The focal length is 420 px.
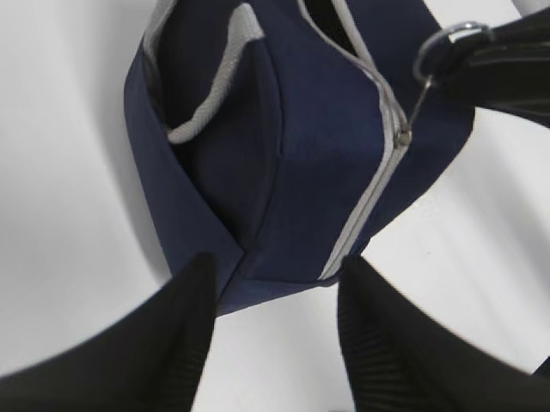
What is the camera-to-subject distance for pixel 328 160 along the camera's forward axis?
7.07 inches

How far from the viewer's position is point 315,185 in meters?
0.19

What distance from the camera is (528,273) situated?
526 mm

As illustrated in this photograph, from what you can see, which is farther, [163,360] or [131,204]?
[131,204]

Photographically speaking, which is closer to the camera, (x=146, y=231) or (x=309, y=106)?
(x=309, y=106)

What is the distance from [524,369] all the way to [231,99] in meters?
0.46

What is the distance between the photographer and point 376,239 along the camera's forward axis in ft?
1.52

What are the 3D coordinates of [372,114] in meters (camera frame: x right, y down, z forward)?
(0.043, -0.034, 0.185)

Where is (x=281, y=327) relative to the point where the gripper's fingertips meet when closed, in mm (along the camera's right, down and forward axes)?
(4, 92, 267)

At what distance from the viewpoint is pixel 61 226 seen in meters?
0.35

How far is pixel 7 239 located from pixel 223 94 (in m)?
0.23

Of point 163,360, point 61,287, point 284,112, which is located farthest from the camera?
point 61,287

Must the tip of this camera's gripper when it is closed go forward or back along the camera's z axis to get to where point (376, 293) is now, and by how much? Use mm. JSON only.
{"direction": "back", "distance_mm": 25}

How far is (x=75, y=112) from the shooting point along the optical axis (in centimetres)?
38.7

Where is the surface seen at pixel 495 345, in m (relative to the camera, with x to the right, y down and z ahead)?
(0.242, 0.169, 0.469)

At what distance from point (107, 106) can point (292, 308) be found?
0.26 metres

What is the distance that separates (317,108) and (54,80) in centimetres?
31.2

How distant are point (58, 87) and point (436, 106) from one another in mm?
333

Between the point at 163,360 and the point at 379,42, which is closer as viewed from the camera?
the point at 163,360

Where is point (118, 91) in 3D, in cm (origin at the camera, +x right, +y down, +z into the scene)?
(-15.0, -9.7, 40.8)

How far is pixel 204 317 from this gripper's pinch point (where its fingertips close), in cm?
2.7

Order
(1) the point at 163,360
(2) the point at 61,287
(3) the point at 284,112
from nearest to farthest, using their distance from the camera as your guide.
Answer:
(1) the point at 163,360
(3) the point at 284,112
(2) the point at 61,287

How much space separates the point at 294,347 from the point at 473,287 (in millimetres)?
236

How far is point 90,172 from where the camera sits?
372 millimetres

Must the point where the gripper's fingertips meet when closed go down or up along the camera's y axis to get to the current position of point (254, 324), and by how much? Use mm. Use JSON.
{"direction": "down", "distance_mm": 87}

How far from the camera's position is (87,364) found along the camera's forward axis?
65 millimetres

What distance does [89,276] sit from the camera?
0.34 m
